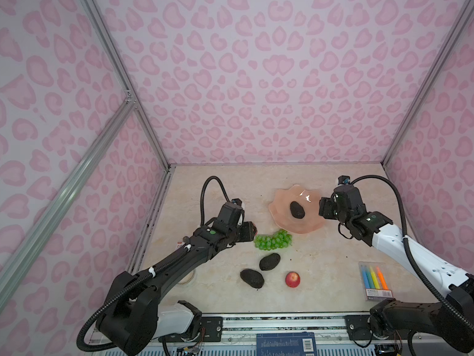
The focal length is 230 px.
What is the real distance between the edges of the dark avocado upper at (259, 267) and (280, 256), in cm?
8.6
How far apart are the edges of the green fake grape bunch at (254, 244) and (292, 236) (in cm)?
15.8
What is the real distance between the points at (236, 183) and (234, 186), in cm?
2.3
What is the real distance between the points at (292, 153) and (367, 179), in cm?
57.1
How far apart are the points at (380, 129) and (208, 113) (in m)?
0.822
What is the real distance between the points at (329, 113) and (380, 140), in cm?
32.4
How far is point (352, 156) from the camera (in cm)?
123.9
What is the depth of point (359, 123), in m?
1.081
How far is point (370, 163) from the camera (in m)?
1.246
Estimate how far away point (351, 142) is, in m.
1.168
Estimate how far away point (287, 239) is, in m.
0.913
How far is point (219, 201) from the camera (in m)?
1.086
